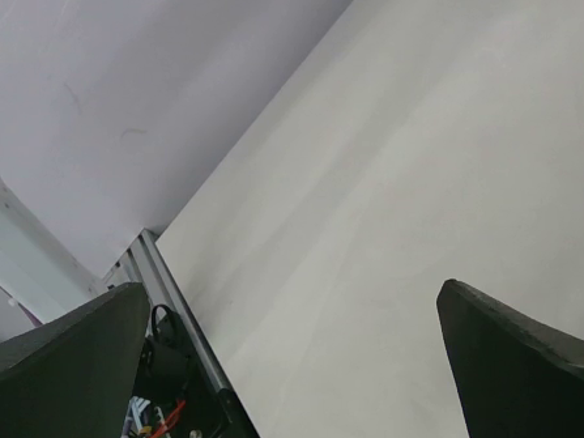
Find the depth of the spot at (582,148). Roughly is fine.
Approximately 42 centimeters.
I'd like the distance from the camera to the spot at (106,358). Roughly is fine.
Approximately 12 centimeters.
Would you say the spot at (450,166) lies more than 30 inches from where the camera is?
No.
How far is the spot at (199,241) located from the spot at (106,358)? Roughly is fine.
Approximately 62 centimeters.
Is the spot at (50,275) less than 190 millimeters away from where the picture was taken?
No.
